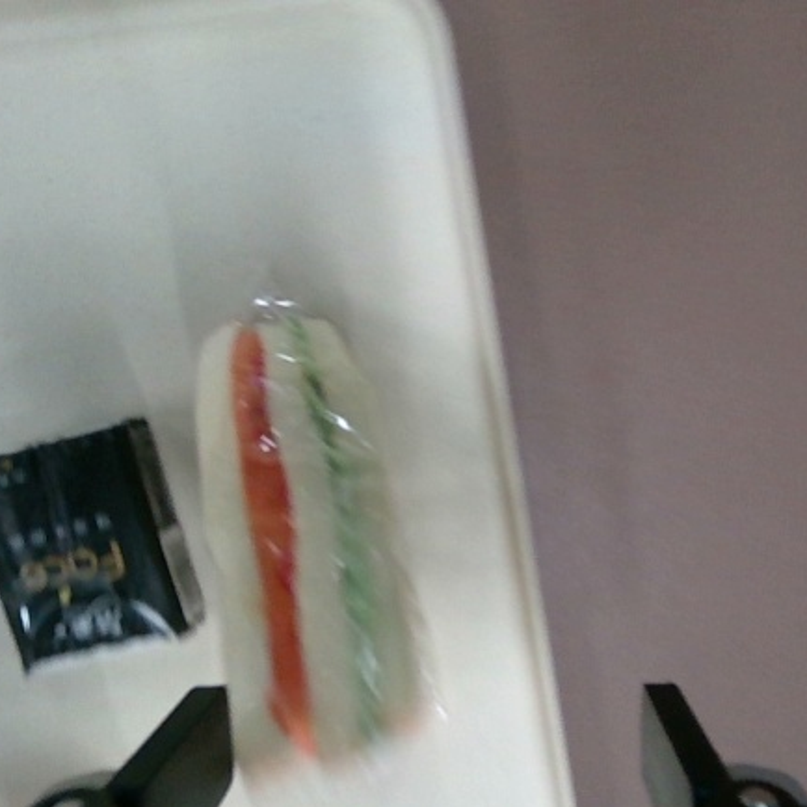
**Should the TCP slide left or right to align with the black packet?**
left

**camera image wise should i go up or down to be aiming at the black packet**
up

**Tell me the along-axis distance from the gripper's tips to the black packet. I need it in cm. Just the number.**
6.8

